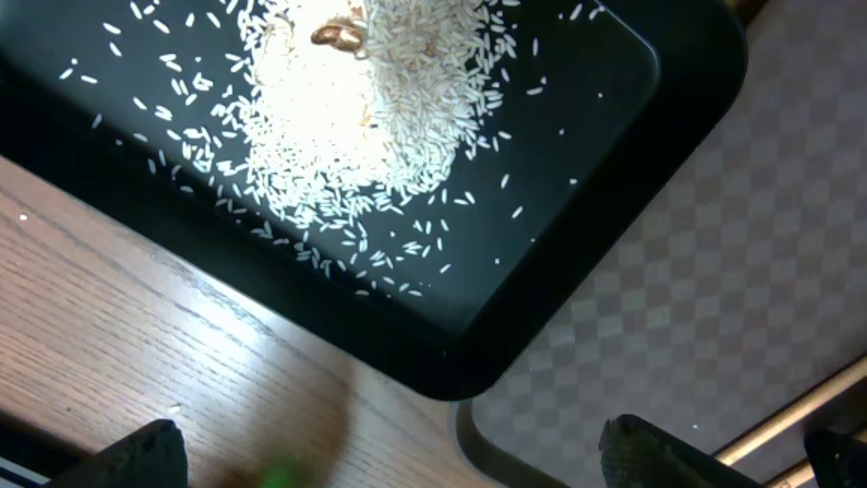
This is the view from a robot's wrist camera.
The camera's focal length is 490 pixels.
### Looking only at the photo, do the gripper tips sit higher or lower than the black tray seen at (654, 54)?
In the photo, the gripper tips appear lower than the black tray seen at (654, 54).

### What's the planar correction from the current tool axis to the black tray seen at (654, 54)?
The gripper should go 11.2 cm right and 6.4 cm up.

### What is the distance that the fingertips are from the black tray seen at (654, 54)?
20.0 cm in a straight line.

